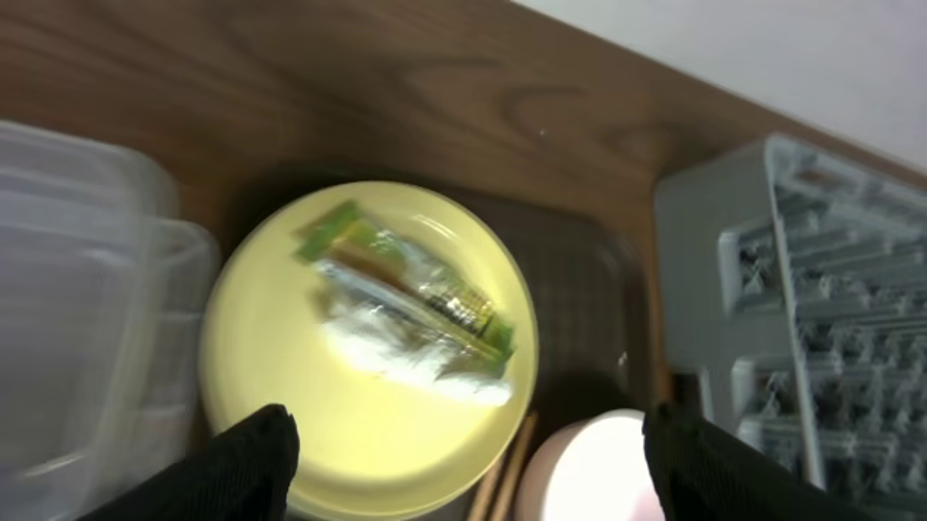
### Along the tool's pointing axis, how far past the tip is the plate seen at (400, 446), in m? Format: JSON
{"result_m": 0.124}

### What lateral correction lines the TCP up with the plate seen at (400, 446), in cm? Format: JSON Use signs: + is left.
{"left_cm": 3.8}

